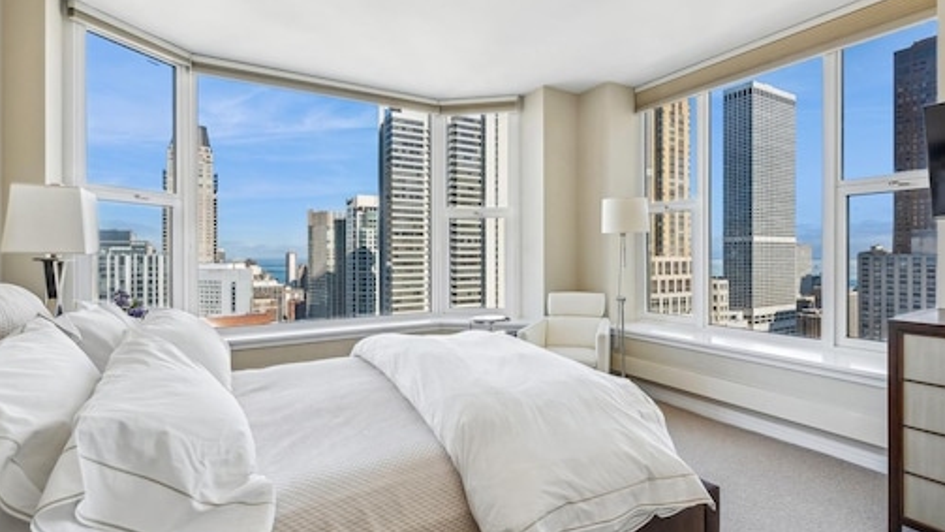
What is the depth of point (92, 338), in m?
1.756
